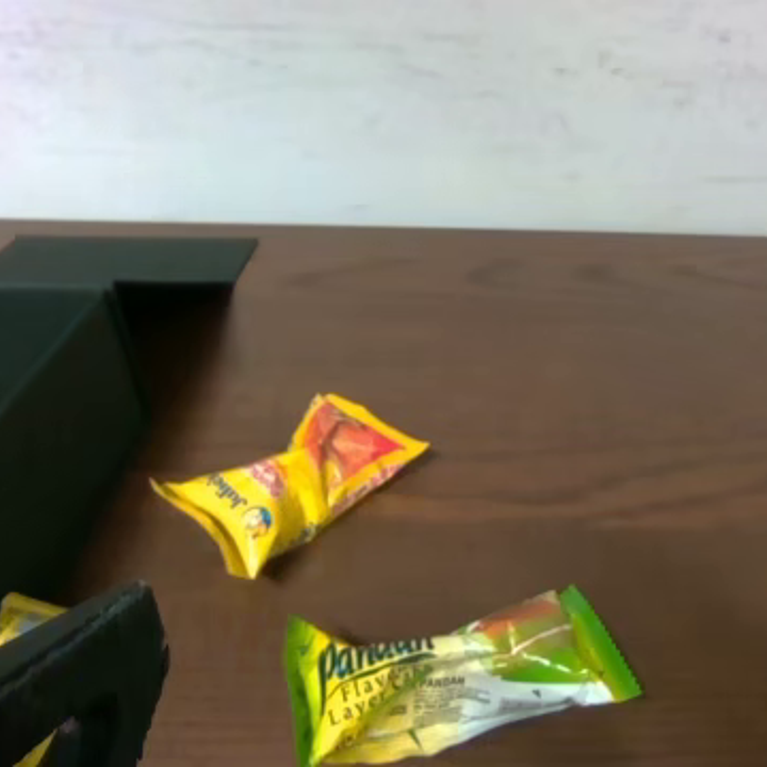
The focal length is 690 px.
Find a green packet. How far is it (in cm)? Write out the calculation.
Position in the image: (395, 699)
Endpoints: (290, 695), (620, 658)
Size in pixels = sqrt((620 - 290)**2 + (695 - 658)**2) = 332 px
True size ~ 11.6 cm
Distance = focal length * true size / size in pixels = 690 * 11.6 / 332 = 24.1 cm
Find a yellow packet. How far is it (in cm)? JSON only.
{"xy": [263, 503], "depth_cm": 28.9}
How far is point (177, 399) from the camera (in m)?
0.398
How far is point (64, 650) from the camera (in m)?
0.076
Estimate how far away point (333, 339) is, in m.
0.454
